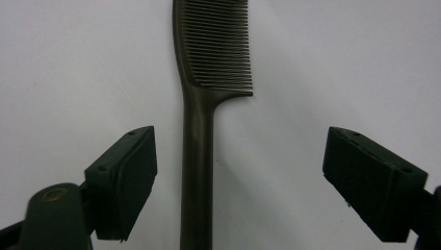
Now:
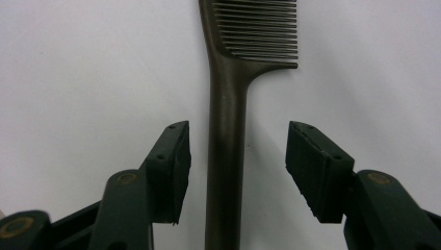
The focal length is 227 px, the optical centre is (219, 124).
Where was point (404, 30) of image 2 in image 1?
[329, 68]
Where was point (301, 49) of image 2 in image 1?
[254, 81]
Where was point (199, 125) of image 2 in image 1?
[173, 144]
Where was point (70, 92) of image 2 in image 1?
[57, 118]
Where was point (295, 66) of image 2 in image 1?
[251, 94]
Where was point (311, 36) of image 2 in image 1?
[262, 72]
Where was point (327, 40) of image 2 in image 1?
[274, 75]
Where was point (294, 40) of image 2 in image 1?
[249, 74]
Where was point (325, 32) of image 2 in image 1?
[272, 69]
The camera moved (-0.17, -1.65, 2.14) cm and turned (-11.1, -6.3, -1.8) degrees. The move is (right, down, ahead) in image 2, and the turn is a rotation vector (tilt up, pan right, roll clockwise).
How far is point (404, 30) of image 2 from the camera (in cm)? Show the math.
In image 1: (329, 68)
Lens distortion: small
Without the rotation = (329, 68) rotated by (11.1, 6.3, 1.8) degrees = (374, 17)
Shift in x = 374 - 404 = -30 px
Pixels from centre = 374 - 219 = 155 px
Depth = (focal length × move right - pixels from centre × move ahead) / shift = (227 × (-0.17) - 155 × 2.14) / (-30) = (-38.59 - 331.7) / (-30) = -370.29 / (-30) = 12.3 cm
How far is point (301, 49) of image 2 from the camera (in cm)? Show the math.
In image 1: (254, 81)
Lens distortion: small
Without the rotation = (254, 81) rotated by (11.1, 6.3, 1.8) degrees = (285, 33)
Shift in x = 285 - 301 = -16 px
Pixels from centre = 285 - 219 = 66 px
Depth = (focal length × move right - pixels from centre × move ahead) / shift = (227 × (-0.17) - 66 × 2.14) / (-16) = (-38.59 - 141.24) / (-16) = -179.83 / (-16) = 11.2 cm
